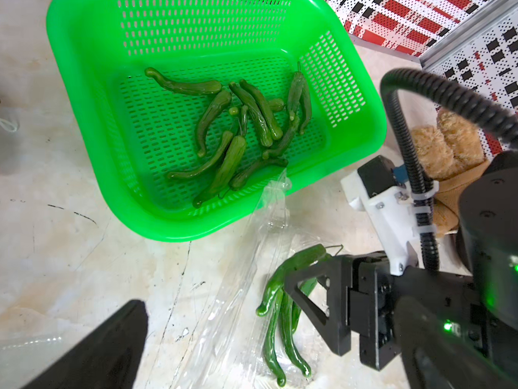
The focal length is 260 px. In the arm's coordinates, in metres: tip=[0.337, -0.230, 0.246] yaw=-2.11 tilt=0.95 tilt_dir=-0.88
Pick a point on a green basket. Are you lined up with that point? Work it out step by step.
Green basket: at (228, 30)
Going straight down, the gripper lands at: (179, 293)
Gap right in the picture ≈ 0.019 m
Gap up in the picture ≈ 0.335 m
Picture right, in the arm's axes = (cos(yaw), sin(yaw)) = (cos(-2.11), sin(-2.11)) = (-0.513, -0.858)
Picture up, in the arm's axes = (-sin(yaw), cos(yaw)) = (0.858, -0.513)
Move = gap right × picture right + gap up × picture up = 0.019 × (-0.513, -0.858) + 0.335 × (0.858, -0.513) = (0.278, -0.188) m
Goal = tip + move = (0.337, -0.230) + (0.278, -0.188) = (0.615, -0.418) m
Length of the move = √(0.278² + (-0.188)²) = 0.336 m
Lined up (within 0.02 m)? 0.336 ≥ 0.02, so no
